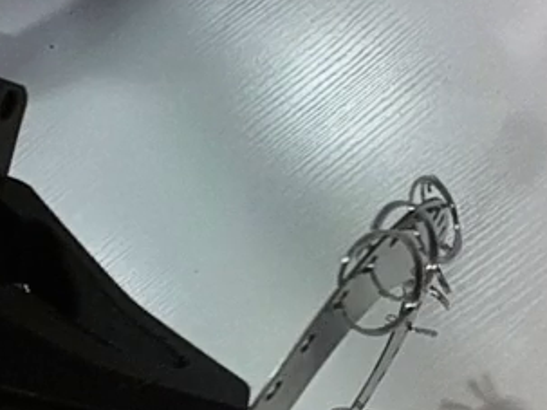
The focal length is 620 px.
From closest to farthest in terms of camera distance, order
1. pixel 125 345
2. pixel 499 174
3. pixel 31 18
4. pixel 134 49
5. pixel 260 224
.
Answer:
pixel 125 345, pixel 499 174, pixel 260 224, pixel 134 49, pixel 31 18

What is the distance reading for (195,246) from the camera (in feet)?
1.249

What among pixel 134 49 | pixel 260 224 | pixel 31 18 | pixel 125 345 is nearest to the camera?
pixel 125 345

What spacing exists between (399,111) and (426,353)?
0.141 m

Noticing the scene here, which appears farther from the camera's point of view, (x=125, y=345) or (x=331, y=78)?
(x=331, y=78)

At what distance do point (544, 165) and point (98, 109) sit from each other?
298 millimetres

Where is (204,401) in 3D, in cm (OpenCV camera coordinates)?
(-1.2, 3.6, 11.0)

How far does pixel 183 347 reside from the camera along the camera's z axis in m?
0.124

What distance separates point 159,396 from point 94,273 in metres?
0.037

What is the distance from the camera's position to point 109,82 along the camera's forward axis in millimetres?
427

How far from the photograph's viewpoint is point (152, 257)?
1.273 feet

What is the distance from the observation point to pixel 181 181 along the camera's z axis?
39.3 centimetres

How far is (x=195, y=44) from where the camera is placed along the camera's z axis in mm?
411

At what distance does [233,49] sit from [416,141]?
13.7cm

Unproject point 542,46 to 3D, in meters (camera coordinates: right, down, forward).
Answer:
(0.163, -0.094, 0.341)

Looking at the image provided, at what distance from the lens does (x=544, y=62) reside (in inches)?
13.33

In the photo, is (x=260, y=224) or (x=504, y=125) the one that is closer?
(x=504, y=125)

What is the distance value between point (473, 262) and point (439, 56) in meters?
0.125

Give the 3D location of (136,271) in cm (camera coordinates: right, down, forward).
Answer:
(-8.8, 4.3, 39.0)

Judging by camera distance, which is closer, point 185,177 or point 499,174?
point 499,174

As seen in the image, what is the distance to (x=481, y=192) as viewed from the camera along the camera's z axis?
1.103ft

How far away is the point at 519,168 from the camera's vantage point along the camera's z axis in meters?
0.332

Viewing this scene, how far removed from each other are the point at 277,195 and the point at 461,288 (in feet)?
0.398
